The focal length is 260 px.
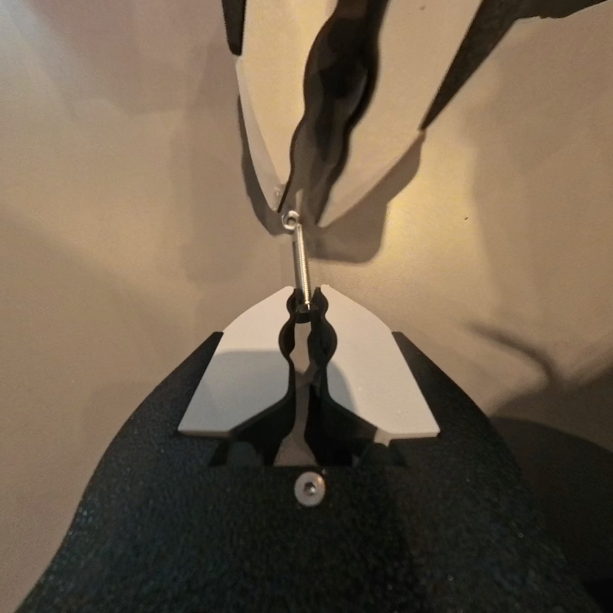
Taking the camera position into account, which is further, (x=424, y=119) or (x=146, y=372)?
(x=146, y=372)

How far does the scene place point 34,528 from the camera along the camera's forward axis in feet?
0.523

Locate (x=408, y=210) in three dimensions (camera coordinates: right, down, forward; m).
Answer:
(0.056, -0.053, 0.143)

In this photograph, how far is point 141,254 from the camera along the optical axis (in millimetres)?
154

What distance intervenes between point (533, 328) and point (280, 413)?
14.8 cm

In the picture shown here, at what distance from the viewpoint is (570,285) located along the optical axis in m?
0.138

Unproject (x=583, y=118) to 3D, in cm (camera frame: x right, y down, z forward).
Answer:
(14.5, -9.8, 13.6)

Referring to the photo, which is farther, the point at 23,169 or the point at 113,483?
the point at 23,169

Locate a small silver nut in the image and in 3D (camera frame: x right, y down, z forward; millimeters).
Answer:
[288, 220], at (-10, -48, 145)

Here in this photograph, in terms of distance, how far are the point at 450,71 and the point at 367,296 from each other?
9.4 centimetres

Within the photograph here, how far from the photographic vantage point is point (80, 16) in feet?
0.503

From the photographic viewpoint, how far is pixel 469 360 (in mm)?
142

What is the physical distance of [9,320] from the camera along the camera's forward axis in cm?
15.9

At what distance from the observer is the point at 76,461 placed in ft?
0.516

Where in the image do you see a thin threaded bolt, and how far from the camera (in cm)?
(300, 263), 13.3 cm

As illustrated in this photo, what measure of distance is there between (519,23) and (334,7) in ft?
0.439

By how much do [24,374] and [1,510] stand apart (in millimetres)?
86

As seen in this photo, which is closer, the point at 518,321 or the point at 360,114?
the point at 360,114

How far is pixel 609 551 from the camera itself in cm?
13.8
